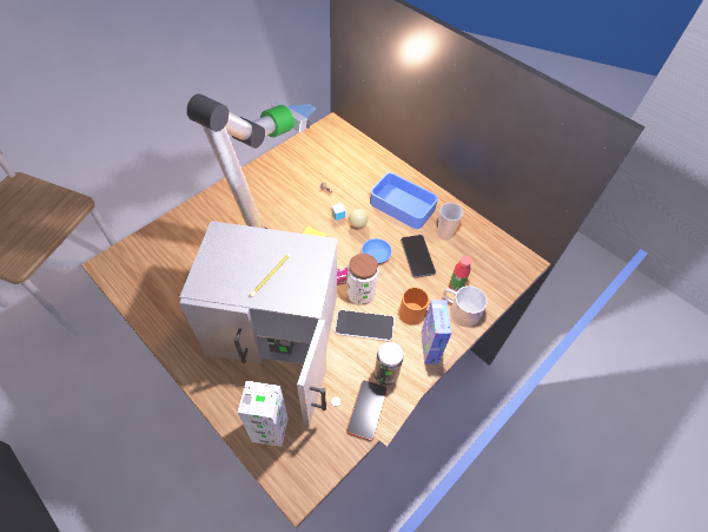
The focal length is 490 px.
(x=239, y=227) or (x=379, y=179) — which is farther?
(x=379, y=179)

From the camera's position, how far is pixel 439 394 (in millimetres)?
2035

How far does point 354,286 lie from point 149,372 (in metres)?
1.184

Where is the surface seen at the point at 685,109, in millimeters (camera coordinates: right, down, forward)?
(1232, -584, 1859)

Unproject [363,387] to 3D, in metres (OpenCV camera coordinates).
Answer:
(0.024, 0.308, 1.252)

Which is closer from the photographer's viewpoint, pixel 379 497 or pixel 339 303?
pixel 339 303

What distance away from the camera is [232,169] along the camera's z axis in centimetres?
111.5

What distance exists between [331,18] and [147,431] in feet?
5.381

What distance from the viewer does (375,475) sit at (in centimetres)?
184.7

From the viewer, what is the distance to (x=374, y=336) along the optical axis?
4.374 ft

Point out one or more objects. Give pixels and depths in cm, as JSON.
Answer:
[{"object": "bowl", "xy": [377, 249], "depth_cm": 150.6}, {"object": "cup", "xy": [445, 224], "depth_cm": 147.2}, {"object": "phone", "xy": [417, 256], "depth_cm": 149.0}, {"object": "mug", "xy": [469, 302], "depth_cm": 141.0}]

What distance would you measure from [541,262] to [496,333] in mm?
507

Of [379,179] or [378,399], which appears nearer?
[378,399]

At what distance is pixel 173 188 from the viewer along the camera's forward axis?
8.638 feet

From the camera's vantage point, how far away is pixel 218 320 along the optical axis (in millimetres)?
1112

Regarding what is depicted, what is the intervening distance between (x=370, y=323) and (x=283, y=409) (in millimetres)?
358

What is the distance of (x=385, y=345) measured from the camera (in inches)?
46.65

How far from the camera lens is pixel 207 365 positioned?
4.200 feet
